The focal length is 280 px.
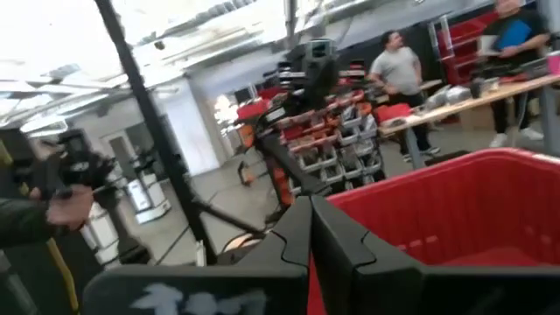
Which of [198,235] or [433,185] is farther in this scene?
[198,235]

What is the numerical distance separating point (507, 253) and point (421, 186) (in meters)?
0.187

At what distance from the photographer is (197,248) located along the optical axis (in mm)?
835

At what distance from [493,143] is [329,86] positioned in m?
3.242

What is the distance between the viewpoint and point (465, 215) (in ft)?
1.723

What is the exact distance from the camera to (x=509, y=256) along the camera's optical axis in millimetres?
488

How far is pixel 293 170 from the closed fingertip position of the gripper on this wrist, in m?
0.764

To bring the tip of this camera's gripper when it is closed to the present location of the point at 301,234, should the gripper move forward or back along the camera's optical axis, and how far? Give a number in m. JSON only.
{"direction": "back", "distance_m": 0.038}

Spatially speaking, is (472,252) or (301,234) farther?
(472,252)

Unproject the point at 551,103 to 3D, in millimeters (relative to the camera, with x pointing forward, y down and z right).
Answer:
(2412, -478, 2347)

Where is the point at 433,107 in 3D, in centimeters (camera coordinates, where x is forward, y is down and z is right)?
(245.1, -45.2, 133.8)

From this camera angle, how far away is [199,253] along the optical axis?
32.58 inches

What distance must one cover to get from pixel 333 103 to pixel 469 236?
1923 mm

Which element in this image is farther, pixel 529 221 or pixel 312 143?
pixel 312 143

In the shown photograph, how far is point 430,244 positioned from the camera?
1.753 feet

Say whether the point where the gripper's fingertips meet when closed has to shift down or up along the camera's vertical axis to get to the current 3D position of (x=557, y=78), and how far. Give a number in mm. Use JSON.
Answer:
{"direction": "up", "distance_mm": 618}

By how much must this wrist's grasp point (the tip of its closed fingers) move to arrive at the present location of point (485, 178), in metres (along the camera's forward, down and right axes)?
(0.401, 0.017, 0.364)

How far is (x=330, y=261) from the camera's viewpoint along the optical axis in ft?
0.249

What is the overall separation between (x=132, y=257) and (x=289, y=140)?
1830 mm

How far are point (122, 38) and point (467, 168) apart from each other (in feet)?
2.848

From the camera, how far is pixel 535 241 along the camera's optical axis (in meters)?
0.459

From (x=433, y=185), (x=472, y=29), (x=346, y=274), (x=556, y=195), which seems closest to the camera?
(x=346, y=274)

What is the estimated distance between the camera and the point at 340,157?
2472mm

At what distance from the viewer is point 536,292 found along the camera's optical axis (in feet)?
0.112

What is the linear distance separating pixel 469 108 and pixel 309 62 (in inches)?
84.82

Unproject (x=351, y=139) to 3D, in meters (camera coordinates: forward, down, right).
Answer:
(2.353, -0.160, 0.587)

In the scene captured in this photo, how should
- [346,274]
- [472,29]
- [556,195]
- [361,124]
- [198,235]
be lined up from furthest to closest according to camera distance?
[472,29]
[361,124]
[198,235]
[556,195]
[346,274]
